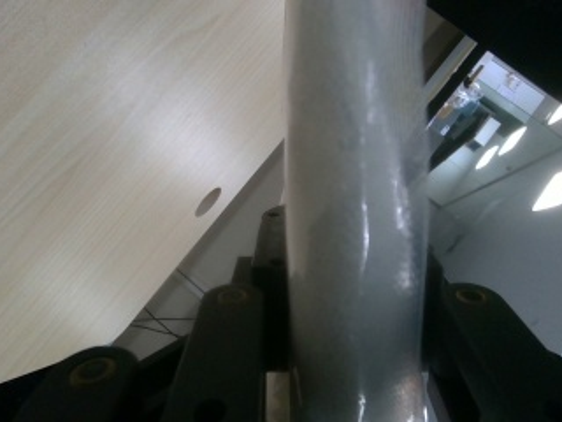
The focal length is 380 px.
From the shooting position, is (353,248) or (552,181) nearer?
(353,248)

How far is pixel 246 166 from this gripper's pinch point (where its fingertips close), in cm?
48.3

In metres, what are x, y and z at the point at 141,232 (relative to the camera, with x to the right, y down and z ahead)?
(-0.158, 0.025, 0.438)

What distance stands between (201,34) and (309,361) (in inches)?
10.51

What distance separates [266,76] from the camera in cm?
41.9

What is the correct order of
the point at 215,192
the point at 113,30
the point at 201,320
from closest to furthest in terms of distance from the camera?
the point at 201,320 → the point at 113,30 → the point at 215,192

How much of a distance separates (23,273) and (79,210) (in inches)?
2.58

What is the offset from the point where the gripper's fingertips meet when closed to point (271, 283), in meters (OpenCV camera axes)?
(-0.015, 0.009, -0.030)

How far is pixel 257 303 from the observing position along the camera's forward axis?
0.236 ft

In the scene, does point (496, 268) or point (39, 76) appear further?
point (496, 268)

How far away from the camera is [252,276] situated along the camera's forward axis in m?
0.084

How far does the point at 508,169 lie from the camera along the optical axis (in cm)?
403.2

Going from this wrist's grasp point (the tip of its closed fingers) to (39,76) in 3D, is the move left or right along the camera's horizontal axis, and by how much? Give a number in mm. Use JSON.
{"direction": "left", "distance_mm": 135}

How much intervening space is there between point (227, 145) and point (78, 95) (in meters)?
0.246

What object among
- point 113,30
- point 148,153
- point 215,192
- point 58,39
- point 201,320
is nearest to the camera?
point 201,320

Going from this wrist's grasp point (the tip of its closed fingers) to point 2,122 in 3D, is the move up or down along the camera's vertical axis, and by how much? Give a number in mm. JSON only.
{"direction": "up", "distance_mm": 52}

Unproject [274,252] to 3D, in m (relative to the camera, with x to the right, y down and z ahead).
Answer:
(-0.001, 0.010, 0.089)

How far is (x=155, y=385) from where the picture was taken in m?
0.066

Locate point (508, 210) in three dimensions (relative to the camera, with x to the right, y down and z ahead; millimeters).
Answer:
(2338, -8, 3824)

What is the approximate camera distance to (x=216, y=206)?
0.605 meters

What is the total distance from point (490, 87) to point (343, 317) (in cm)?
447.7

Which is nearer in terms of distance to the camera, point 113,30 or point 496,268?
point 113,30

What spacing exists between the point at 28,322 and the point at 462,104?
4.261 m

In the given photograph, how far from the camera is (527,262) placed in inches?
132.48

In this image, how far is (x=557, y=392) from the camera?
0.050 meters

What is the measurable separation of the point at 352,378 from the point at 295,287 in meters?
0.020

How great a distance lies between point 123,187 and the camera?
33.9 centimetres
